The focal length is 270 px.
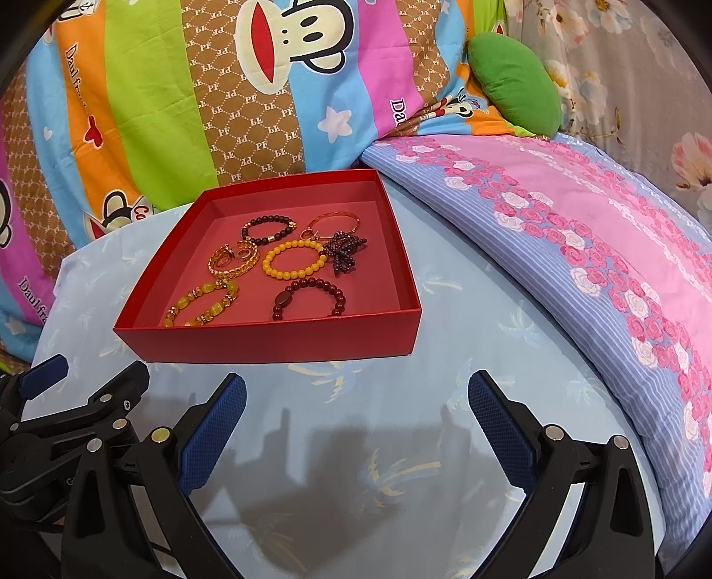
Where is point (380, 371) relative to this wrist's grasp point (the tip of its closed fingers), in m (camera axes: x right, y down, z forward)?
(0.015, 0.014, 0.061)

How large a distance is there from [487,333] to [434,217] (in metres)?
0.17

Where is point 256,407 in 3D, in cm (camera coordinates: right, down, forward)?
(-7.0, 7.5, 17.2)

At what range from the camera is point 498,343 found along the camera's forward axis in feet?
0.65

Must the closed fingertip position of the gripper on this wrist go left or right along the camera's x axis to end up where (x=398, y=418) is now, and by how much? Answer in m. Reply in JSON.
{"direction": "right", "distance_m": 0.025}

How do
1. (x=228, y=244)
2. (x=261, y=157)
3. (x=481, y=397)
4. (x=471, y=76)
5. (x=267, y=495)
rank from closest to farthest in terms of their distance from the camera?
(x=481, y=397)
(x=267, y=495)
(x=228, y=244)
(x=261, y=157)
(x=471, y=76)

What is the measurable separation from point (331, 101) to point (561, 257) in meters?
0.38

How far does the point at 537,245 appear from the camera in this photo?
22.9 cm

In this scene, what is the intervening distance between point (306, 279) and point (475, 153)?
0.37m

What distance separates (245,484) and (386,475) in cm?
8.9

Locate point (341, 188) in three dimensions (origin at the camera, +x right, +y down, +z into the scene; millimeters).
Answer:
(-21, -144, 338)

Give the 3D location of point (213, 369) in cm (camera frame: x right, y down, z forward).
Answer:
(-11.4, 5.5, 19.2)

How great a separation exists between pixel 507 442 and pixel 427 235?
258 mm

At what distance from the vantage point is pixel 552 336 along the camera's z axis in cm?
19.6

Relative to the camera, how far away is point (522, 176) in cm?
34.0

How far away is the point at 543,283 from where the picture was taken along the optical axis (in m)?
0.20

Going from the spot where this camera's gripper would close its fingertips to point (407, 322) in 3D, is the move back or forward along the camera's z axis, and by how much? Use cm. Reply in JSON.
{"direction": "forward", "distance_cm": 3.7}

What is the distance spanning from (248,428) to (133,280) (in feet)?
0.91

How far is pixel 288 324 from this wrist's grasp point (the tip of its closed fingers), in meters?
0.06

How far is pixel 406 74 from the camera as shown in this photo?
1.255 feet

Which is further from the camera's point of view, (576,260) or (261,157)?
(261,157)

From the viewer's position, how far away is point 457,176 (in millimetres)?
327

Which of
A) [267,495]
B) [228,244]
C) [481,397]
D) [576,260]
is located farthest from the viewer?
[228,244]

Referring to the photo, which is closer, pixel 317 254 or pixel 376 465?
pixel 376 465

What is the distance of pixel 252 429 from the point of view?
0.16m

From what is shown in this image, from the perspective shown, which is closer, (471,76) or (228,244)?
(228,244)

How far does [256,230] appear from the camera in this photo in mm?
321
